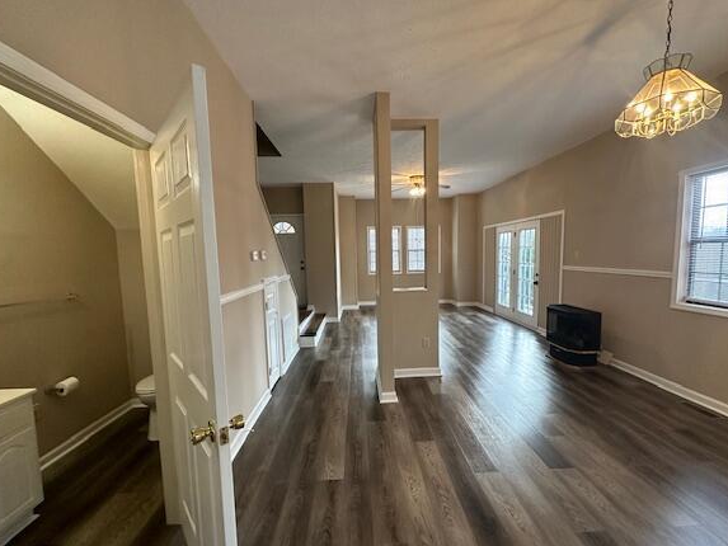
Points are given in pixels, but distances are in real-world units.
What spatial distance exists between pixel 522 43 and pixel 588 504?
9.48 ft

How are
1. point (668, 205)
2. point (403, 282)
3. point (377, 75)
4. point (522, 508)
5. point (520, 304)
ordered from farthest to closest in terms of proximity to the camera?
point (403, 282)
point (520, 304)
point (668, 205)
point (377, 75)
point (522, 508)

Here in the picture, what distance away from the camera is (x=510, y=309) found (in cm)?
639

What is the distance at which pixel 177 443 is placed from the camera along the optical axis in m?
1.56

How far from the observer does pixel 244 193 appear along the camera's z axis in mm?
2731

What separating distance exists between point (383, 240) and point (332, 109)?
138cm

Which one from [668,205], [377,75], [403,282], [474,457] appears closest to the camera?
[474,457]

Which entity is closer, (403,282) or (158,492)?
(158,492)

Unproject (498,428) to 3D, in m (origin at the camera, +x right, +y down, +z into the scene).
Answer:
(1.08, 1.25, 2.51)

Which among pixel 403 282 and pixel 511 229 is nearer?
pixel 511 229

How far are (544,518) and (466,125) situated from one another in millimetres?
3526

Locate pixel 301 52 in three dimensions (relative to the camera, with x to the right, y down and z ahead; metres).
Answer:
(-0.43, -1.52, 2.30)

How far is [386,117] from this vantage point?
116 inches

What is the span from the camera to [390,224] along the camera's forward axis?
3.03m

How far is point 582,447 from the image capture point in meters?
2.23

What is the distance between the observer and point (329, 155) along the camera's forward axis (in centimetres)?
461

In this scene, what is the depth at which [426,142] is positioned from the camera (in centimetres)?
343

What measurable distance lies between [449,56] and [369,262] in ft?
20.1

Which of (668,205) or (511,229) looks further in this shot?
(511,229)

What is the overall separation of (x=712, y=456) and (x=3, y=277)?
4651mm

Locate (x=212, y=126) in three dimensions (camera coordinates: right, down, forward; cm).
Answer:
(-96, -94, 213)

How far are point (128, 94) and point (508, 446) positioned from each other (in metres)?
2.98

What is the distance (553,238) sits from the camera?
16.3 ft
